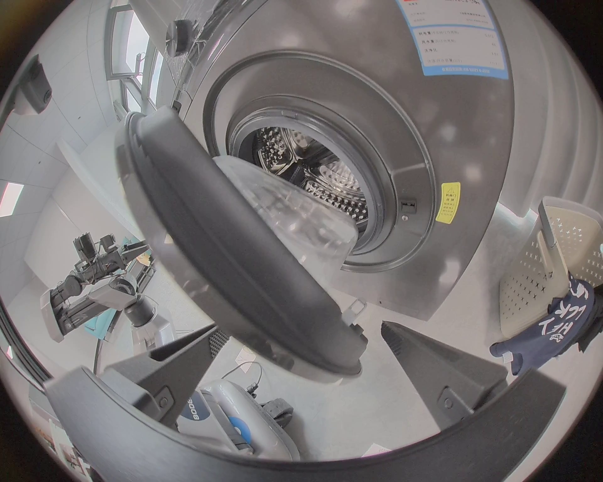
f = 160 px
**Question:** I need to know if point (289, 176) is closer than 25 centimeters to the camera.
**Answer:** No

